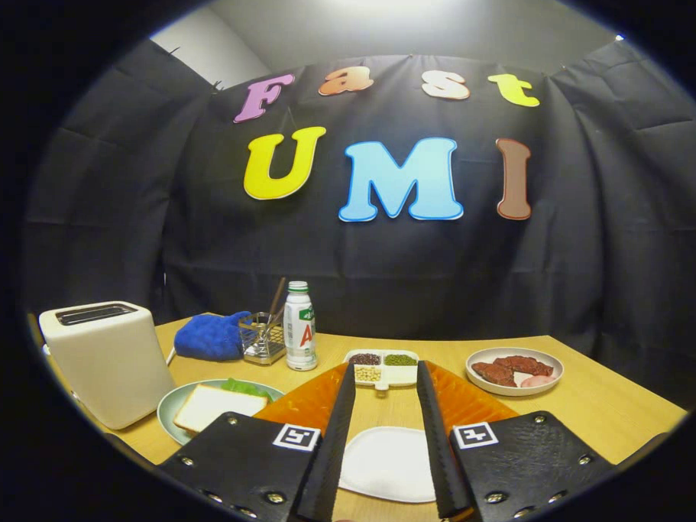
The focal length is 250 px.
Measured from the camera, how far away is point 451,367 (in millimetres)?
461

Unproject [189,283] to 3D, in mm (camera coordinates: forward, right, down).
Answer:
(889, -670, 102)

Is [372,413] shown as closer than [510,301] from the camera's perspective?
Yes

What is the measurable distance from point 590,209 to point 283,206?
1043mm

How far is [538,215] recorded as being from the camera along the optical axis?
0.595 m

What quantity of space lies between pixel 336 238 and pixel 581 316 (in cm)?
84.7

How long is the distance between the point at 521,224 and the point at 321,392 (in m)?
0.761

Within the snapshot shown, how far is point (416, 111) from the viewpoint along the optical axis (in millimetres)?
694

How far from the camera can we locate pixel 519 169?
602mm

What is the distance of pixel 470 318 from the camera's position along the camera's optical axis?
2.159 feet

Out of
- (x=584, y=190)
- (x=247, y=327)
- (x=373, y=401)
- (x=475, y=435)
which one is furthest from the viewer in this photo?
(x=584, y=190)

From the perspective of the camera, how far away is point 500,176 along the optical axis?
0.617m

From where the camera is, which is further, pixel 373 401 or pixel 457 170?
pixel 457 170

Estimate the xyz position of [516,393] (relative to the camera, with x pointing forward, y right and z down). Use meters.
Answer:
(0.283, 0.264, 0.254)

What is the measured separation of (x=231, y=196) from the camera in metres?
0.852

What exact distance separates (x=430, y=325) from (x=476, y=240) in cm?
31.6

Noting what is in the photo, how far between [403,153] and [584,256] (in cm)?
70.1

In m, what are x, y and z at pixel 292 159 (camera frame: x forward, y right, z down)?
(0.798, -0.204, -0.403)

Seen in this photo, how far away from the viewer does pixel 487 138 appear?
2.055ft

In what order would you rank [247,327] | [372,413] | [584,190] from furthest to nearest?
[584,190] > [247,327] > [372,413]

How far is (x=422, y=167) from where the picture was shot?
673 mm

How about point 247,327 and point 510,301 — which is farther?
point 510,301

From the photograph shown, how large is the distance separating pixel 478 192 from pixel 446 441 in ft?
2.410
